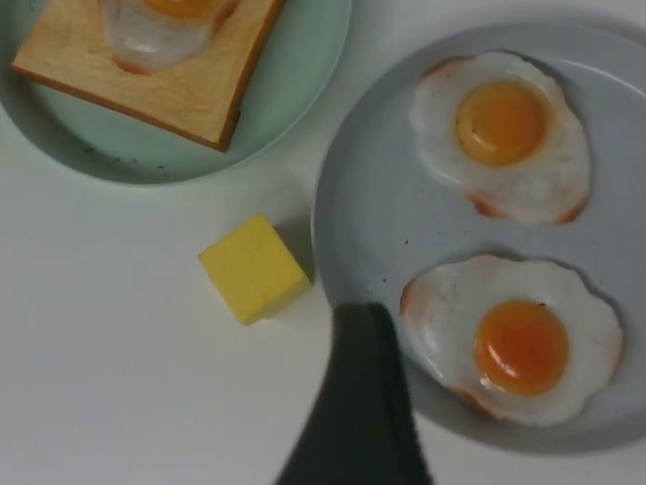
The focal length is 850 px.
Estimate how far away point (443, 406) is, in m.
0.358
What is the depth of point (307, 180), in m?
0.406
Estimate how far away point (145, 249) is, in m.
0.411
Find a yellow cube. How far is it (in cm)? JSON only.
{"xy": [249, 265], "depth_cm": 36.3}
